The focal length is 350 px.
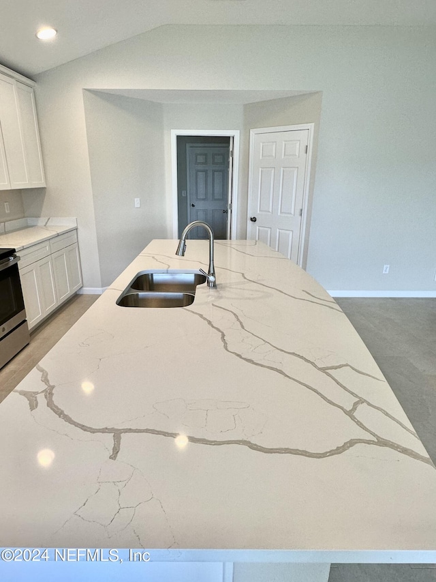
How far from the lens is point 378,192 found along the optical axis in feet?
13.3

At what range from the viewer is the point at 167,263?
90.0 inches

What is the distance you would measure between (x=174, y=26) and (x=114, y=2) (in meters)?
0.87

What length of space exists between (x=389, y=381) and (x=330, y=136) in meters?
2.68

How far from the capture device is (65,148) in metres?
3.85

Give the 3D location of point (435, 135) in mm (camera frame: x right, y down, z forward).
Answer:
(2436, -1738, 3865)

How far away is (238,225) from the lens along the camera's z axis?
4.91m

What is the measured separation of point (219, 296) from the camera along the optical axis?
1.70 meters

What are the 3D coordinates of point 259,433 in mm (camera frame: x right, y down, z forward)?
(99, 338, 819)

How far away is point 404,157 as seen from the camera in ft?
12.9

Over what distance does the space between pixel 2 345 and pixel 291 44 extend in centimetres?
392

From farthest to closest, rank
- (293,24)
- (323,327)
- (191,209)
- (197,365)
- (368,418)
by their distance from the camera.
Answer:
(191,209) > (293,24) > (323,327) > (197,365) > (368,418)

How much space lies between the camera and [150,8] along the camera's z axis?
3078 mm

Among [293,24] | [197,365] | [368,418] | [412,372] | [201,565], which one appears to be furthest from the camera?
[293,24]

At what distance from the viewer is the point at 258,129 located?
14.4ft

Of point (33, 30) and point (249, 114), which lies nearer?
point (33, 30)

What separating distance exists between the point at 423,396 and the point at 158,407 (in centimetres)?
229

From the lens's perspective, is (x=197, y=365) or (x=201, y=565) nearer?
(x=201, y=565)

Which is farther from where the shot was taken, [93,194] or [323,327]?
[93,194]

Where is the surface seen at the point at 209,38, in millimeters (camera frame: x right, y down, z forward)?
(-87, -2585, 3541)

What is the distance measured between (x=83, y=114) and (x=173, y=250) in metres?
2.19

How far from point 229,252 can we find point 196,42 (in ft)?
8.00

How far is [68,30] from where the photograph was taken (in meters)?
3.03
